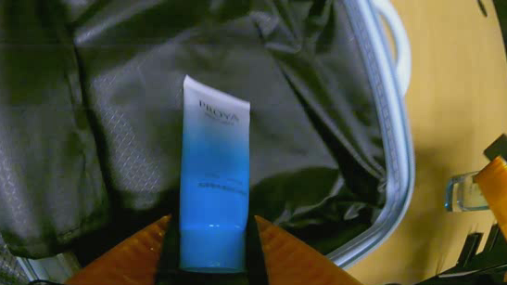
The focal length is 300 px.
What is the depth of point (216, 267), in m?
0.111
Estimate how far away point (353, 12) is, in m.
0.184
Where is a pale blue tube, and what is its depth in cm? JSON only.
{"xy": [213, 190], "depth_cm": 13.8}
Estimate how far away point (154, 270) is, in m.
0.088
